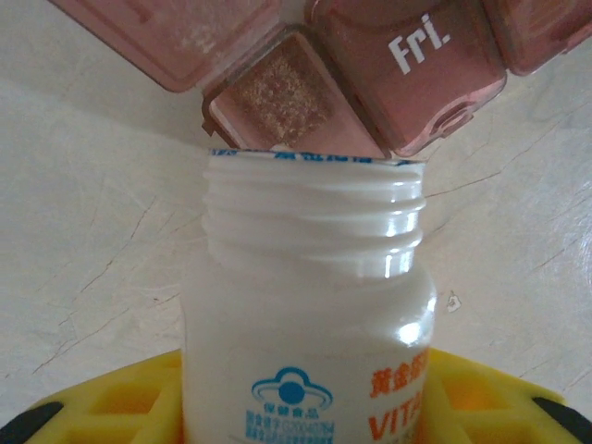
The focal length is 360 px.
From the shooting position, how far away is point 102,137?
0.093 m

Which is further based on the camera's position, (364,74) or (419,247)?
(419,247)

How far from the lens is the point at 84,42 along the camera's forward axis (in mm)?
82

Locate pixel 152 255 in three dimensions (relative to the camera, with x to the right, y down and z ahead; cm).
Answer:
(-4.3, 1.0, 11.4)

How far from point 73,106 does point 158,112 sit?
0.020 m

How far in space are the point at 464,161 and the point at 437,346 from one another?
8.4 cm

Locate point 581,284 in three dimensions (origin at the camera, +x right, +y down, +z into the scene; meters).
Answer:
(0.117, 0.025, 0.144)

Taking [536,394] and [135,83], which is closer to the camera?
[536,394]

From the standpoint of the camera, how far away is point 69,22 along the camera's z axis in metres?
0.080

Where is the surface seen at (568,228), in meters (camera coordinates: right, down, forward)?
(0.099, 0.002, 0.128)

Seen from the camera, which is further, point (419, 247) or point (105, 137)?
point (419, 247)

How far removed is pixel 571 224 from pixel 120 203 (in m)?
0.150

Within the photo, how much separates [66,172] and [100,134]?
15mm

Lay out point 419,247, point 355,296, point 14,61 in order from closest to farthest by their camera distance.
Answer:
point 355,296 < point 14,61 < point 419,247

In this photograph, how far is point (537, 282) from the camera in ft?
0.461

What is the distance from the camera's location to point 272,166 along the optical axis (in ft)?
0.167

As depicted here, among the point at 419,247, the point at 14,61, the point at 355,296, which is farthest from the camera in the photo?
the point at 419,247

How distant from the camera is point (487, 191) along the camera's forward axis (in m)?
0.116

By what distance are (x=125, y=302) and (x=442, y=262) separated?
0.111 meters

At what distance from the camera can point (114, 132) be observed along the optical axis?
0.093 meters

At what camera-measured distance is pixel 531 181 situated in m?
0.116

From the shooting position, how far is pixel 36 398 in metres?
0.140

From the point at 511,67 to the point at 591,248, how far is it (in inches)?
3.88
